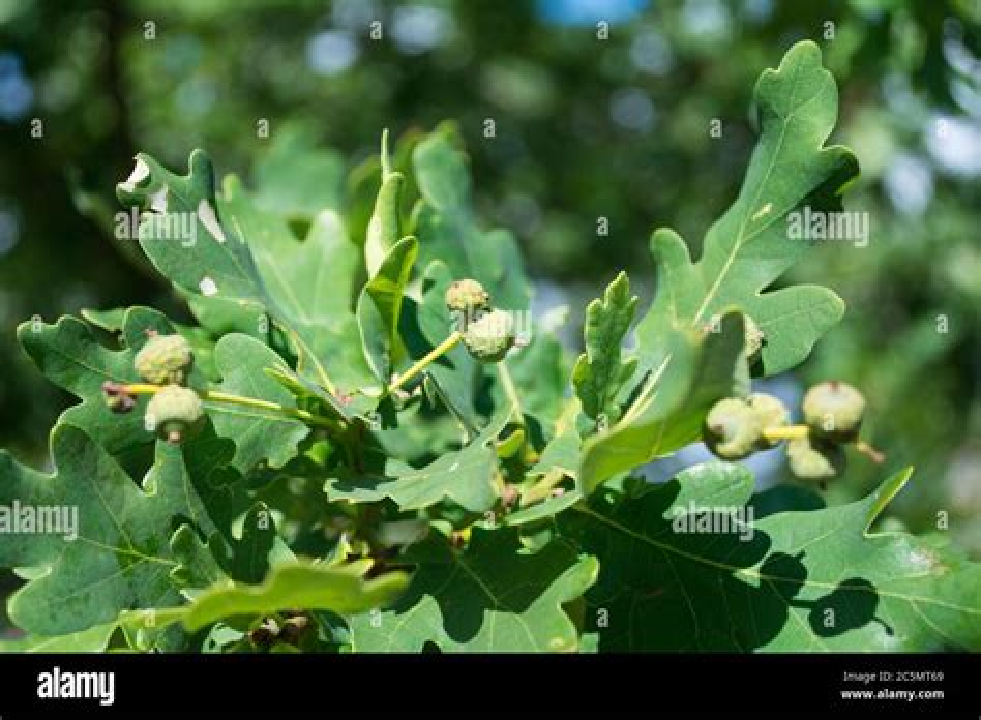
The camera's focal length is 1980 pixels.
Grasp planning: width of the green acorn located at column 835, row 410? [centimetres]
1.3 centimetres
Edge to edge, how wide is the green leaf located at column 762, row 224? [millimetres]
47 millimetres
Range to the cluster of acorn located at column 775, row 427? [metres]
0.419 metres
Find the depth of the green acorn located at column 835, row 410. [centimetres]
41.8 centimetres
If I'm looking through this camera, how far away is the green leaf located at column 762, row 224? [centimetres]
48.5 centimetres
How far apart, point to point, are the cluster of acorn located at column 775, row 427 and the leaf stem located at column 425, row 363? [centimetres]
8.6 centimetres
